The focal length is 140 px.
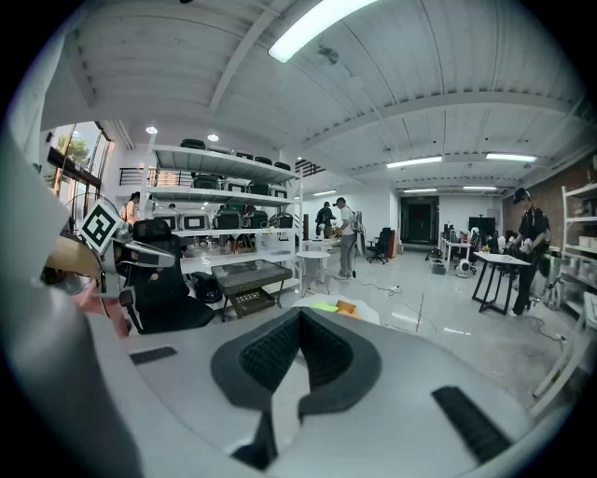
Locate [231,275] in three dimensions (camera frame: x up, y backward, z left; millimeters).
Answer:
(-325, -1120, 608)

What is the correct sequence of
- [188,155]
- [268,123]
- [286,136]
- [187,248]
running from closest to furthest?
[188,155], [187,248], [268,123], [286,136]

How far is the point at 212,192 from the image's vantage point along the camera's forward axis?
1284 mm

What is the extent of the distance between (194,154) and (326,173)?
466.4 cm

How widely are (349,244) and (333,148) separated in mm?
2268

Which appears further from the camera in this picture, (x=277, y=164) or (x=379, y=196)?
(x=379, y=196)

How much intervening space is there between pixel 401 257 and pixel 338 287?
370.3 cm

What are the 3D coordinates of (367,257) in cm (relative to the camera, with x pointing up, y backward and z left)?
(-62.4, -436.4, -217.3)

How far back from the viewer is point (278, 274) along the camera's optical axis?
120.6 centimetres

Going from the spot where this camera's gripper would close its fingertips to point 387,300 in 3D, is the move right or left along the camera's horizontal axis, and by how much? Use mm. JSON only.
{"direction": "right", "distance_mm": 1298}

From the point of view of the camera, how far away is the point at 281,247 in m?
2.168

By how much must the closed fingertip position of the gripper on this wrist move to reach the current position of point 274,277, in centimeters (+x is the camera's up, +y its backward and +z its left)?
(-28.2, -105.0, 22.5)

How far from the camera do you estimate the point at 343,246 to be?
268.2cm

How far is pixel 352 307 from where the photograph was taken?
4.141 feet

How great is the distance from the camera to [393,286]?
7.533 feet

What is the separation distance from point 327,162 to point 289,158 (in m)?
1.275

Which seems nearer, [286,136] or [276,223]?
[276,223]

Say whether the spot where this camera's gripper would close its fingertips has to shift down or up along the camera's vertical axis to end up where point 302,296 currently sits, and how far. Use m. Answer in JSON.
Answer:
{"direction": "down", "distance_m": 0.842}

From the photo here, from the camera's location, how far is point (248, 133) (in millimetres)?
2045

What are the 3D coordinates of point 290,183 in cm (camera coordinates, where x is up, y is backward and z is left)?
(96.8, -237.8, 20.3)

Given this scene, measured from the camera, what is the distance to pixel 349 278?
2.824 metres

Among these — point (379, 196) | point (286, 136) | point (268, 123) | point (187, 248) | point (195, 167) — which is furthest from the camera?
point (379, 196)

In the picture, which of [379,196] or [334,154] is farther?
[379,196]

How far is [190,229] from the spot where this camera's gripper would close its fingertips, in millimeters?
1740

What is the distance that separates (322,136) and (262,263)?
254.2cm

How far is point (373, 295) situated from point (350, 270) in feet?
2.706

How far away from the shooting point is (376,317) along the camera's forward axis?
1.153 metres
